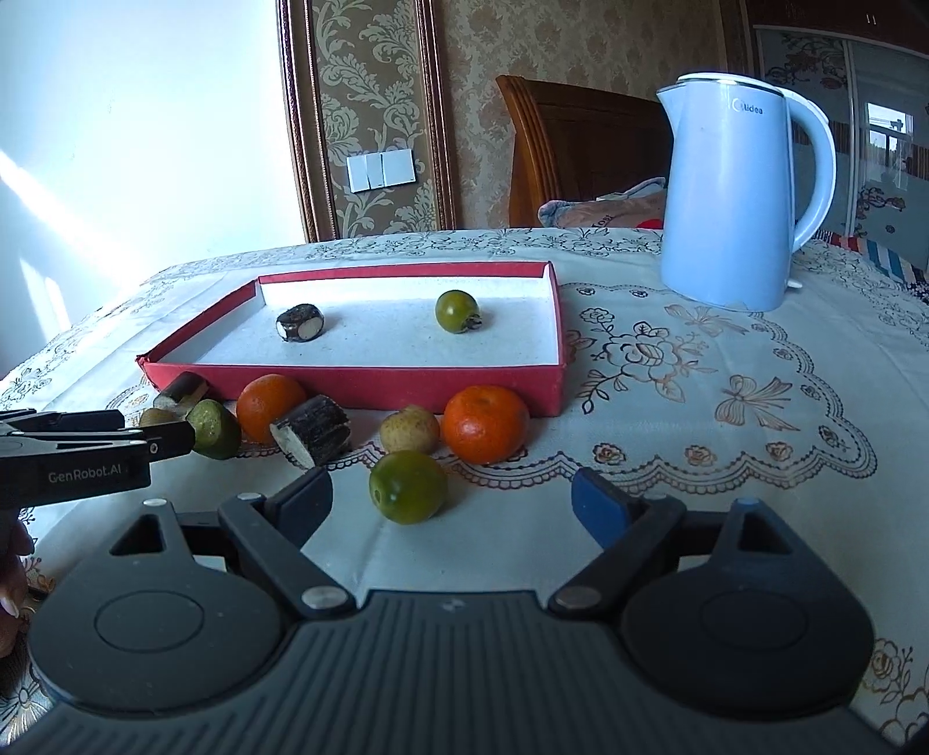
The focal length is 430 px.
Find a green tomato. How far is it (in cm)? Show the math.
Pixel: (456, 311)
Edge pixels: (449, 290), (464, 332)
Size in the image = sqrt((464 - 449)^2 + (332 - 290)^2) = 45 px
True size ≈ 3.5 cm
Distance from the camera = focal length * true size / size in the image = 430 * 3.5 / 45 = 33.4 cm
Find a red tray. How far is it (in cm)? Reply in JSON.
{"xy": [407, 387], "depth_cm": 24.7}
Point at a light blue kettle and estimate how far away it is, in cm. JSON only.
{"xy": [735, 198], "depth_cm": 31.9}
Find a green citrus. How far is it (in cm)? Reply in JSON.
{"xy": [212, 428], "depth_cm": 21.8}
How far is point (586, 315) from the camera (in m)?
0.359
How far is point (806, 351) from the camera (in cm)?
27.2
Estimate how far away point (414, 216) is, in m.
1.087
